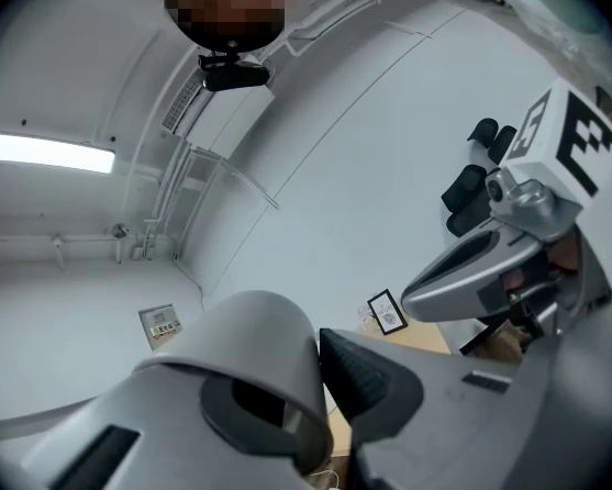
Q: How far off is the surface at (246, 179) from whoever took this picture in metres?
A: In camera coordinates, the surface at (246, 179) has a depth of 1.62 m.
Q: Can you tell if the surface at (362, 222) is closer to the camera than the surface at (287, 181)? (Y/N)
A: Y.
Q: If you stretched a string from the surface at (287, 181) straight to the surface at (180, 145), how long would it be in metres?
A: The surface at (287, 181) and the surface at (180, 145) sit about 1.22 m from each other.
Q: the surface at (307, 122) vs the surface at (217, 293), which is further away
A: Ranking the surface at (307, 122) and the surface at (217, 293) by depth, the farther comes out as the surface at (217, 293).
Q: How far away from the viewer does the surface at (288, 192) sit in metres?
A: From the viewpoint of this photo, the surface at (288, 192) is 1.47 m away.
